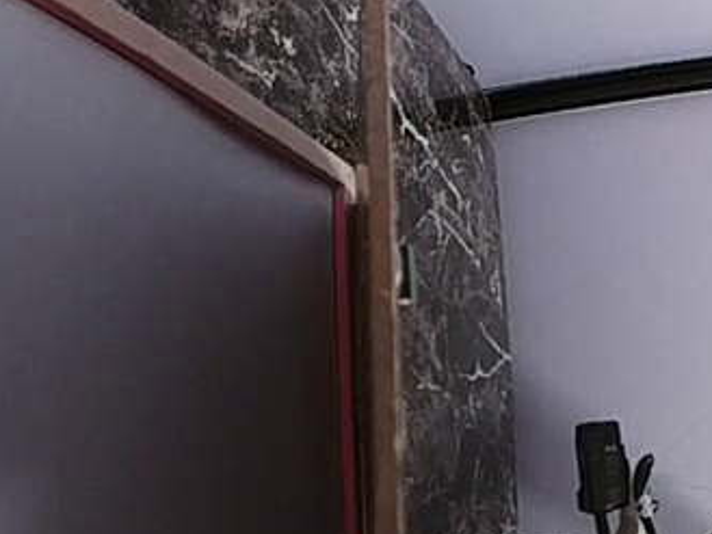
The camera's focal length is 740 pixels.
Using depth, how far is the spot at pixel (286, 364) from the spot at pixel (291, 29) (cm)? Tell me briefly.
Best guess: 18.4cm.

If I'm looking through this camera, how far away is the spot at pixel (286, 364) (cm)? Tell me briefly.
The camera is 34.7cm from the spot at pixel (286, 364).

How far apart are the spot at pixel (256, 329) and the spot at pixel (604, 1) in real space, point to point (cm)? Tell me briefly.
approx 55.2cm

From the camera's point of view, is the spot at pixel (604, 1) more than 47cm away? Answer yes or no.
Yes

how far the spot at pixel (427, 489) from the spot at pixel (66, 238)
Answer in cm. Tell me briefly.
They're about 34.4cm apart.

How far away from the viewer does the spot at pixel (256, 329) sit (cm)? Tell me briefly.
The spot at pixel (256, 329) sits about 32.7cm away.

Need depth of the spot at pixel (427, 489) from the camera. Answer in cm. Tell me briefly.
49.5cm, roughly.

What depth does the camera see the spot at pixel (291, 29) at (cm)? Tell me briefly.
It's 39.6cm away.

